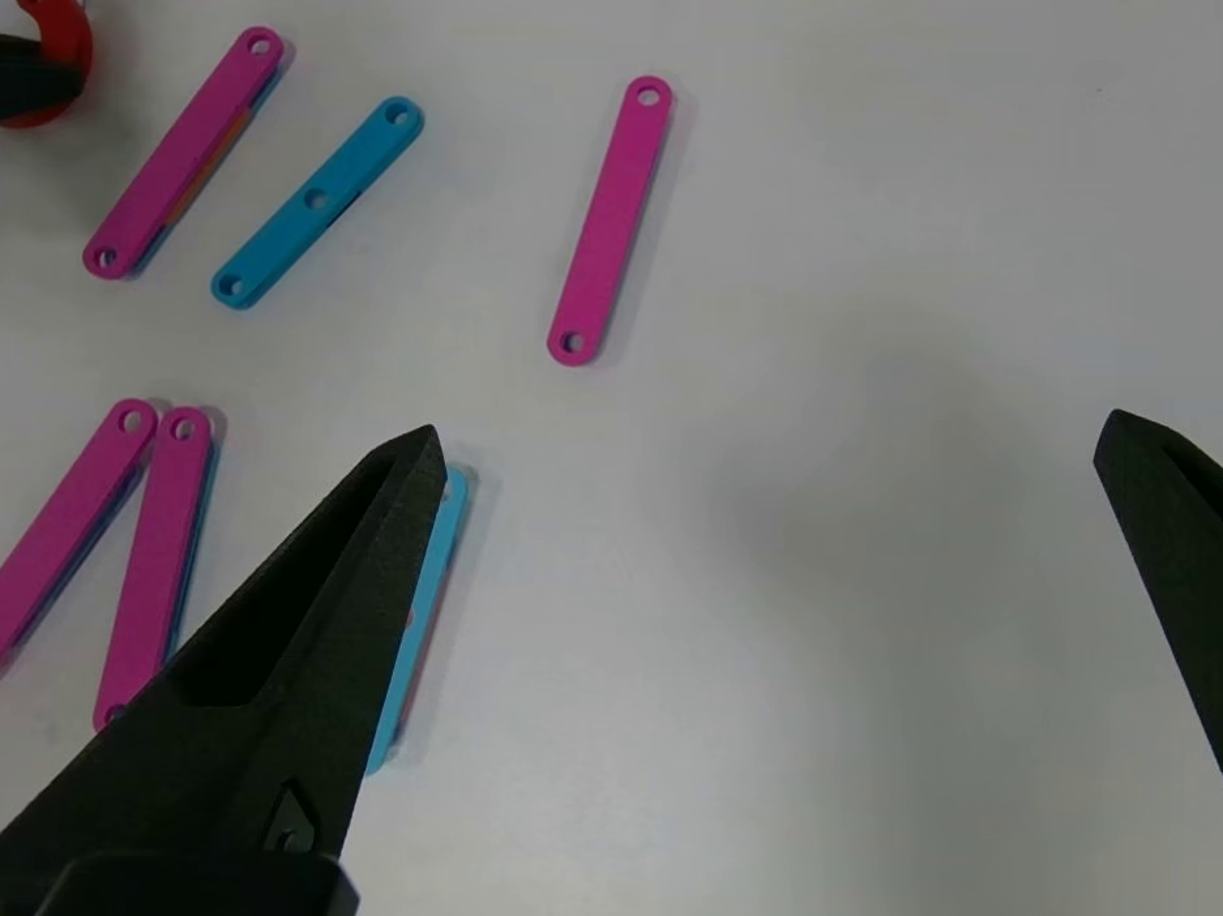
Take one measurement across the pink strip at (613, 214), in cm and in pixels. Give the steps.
Physical size ~ 13.0 cm
Endpoints: (566, 364), (657, 79)
Size in pixels = sqrt((657 - 566)**2 + (364 - 79)**2) = 299 px
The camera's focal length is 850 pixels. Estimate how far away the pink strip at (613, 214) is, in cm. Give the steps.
Depth = focal length * physical size / size in pixels = 850 * 13.0 / 299 = 37.0 cm
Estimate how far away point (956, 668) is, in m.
0.321
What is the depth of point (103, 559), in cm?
33.9
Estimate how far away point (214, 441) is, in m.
0.347
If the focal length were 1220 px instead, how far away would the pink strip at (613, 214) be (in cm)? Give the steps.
Depth = focal length * physical size / size in pixels = 1220 * 13.0 / 299 = 53.0 cm
